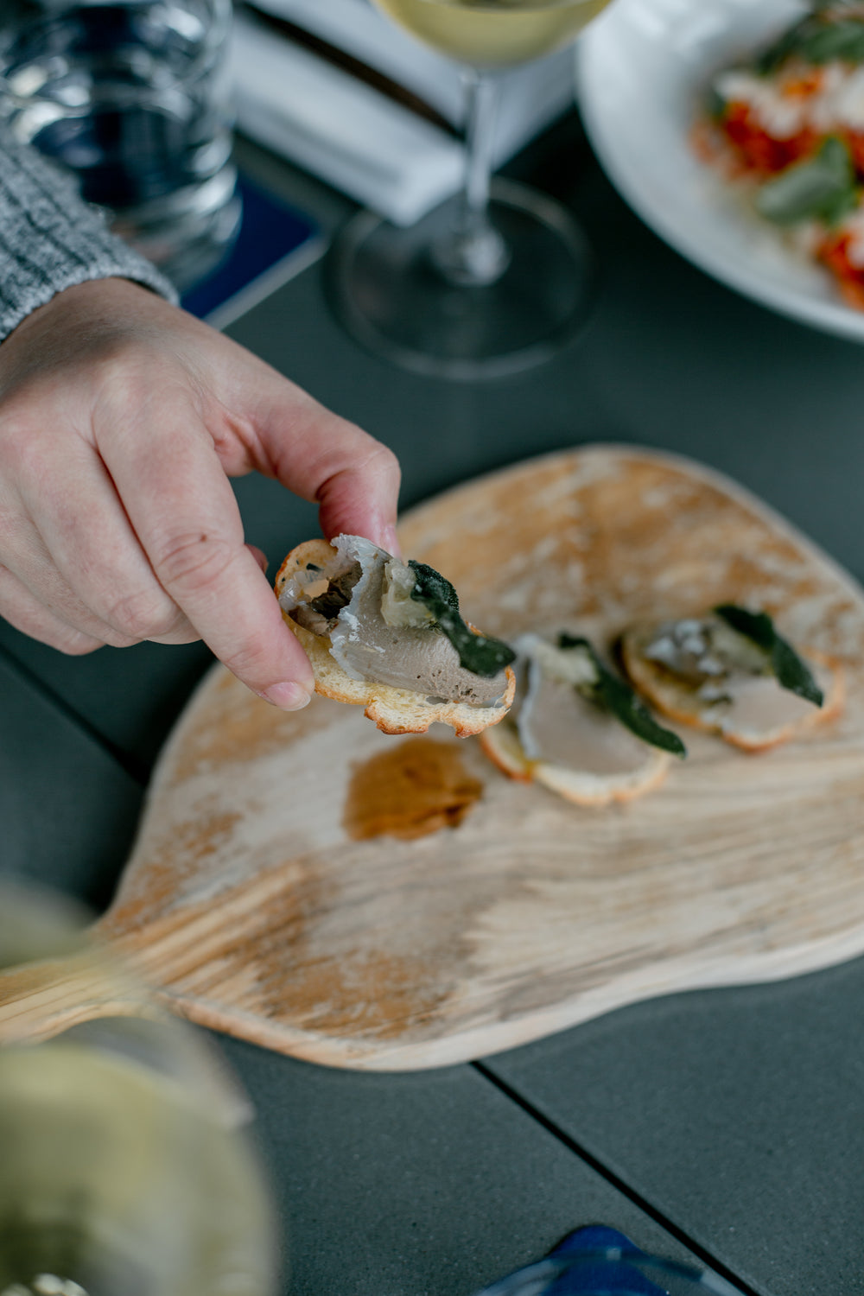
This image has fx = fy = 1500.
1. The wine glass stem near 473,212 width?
8 mm
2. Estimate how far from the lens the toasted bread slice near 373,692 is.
321 mm
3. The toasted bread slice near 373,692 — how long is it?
52 mm
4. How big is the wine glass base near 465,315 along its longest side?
80 mm
